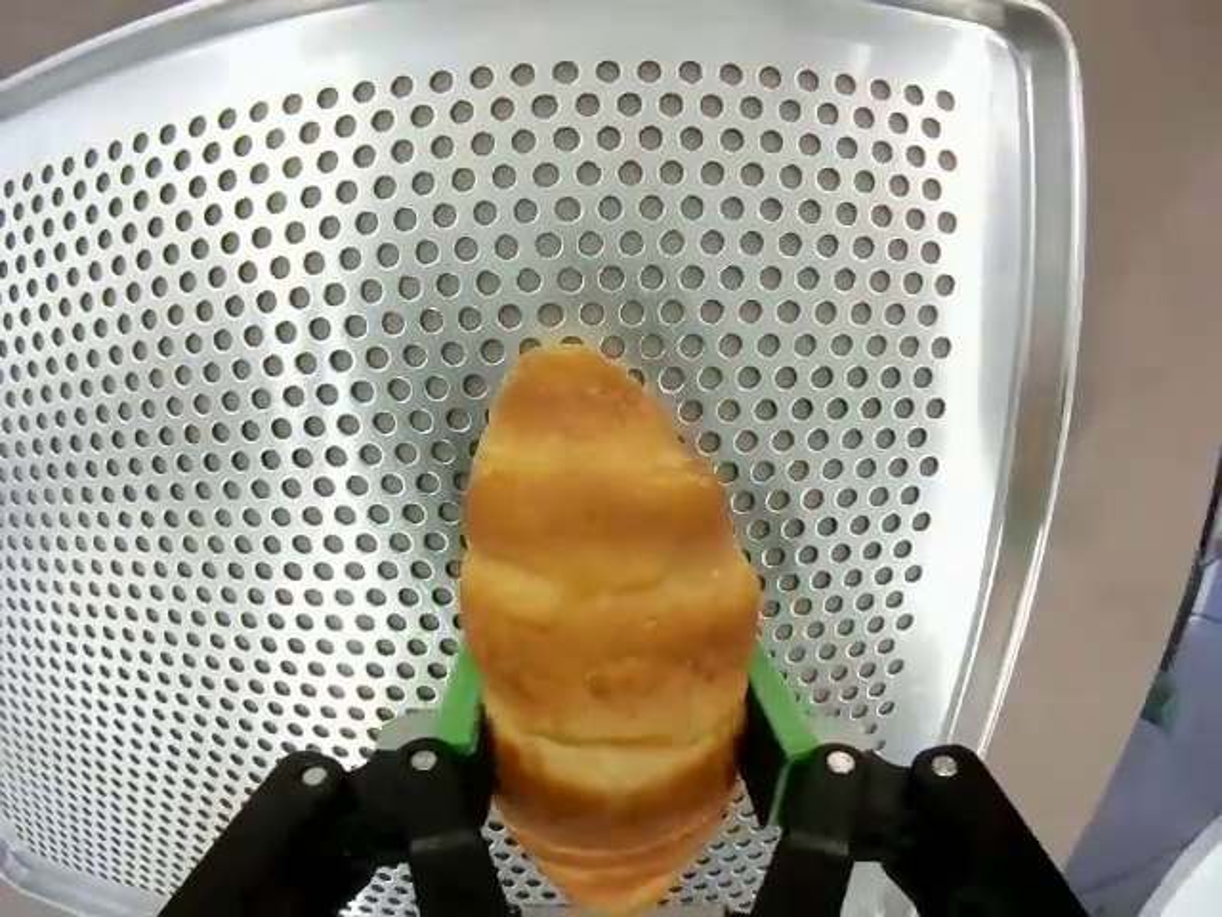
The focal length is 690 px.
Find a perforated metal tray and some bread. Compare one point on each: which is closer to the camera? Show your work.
Perforated metal tray: at (291, 230), depth ≈ 12.8 cm
Bread: at (608, 587), depth ≈ 10.4 cm
Comparison: 10.4 < 12.8
Closer: bread
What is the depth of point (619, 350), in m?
0.140
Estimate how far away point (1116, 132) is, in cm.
12.3
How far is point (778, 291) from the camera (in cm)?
13.5
